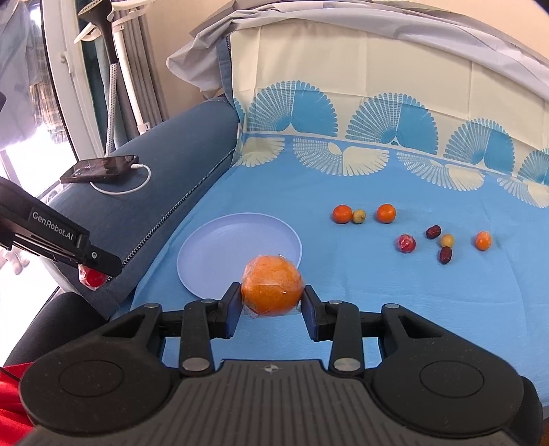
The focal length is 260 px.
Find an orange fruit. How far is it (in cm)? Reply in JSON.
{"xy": [271, 288], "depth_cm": 12.7}
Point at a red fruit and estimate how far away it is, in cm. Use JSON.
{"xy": [405, 242], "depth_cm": 39.5}
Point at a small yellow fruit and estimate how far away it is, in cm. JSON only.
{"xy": [359, 215], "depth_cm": 46.8}
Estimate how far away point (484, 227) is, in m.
0.411
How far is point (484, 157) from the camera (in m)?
0.564
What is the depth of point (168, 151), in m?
0.490
